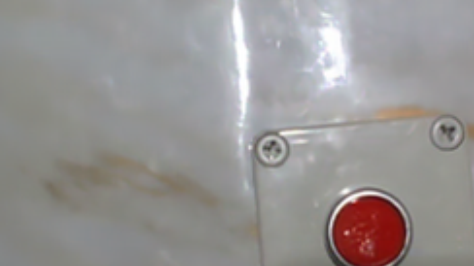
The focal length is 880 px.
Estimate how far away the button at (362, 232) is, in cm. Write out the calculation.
Real span ≈ 2.6 cm
Edges: (329, 232), (408, 232)
Apparent span = 408 - 329 = 79 px
Depth = focal length × real span / apparent span = 880 × 2.6 / 79 = 29.0 cm
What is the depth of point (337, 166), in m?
0.297
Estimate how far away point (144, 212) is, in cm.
38.1
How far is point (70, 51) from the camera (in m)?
0.381
